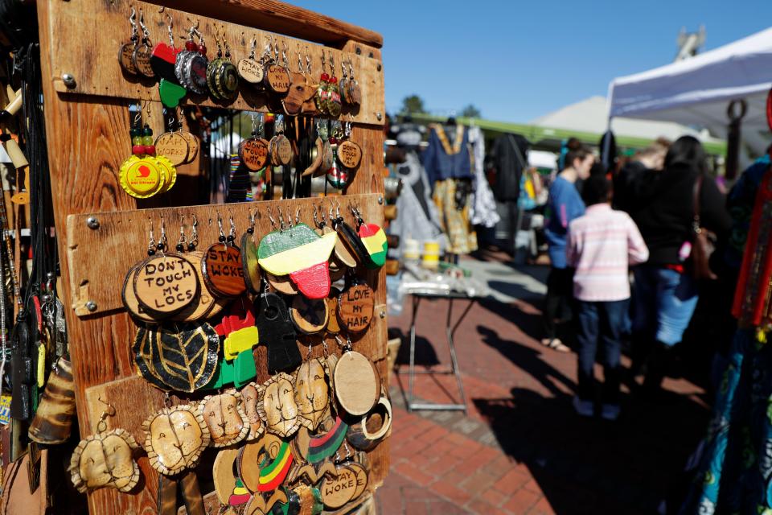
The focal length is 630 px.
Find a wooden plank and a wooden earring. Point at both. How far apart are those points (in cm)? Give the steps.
Wooden plank: at (133, 228), depth ≈ 69.4 cm
Wooden earring: at (105, 459), depth ≈ 69.3 cm
Offset across the image ≈ 25.7 cm
Depth offset = 69.4 − 69.3 = 0.1 cm
Straight-line distance = √(offset across the image² + depth offset²) = √(25.7² + 0.1²) = 25.7 cm
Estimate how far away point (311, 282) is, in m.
0.791
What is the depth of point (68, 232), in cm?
64.8
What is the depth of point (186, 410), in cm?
74.7
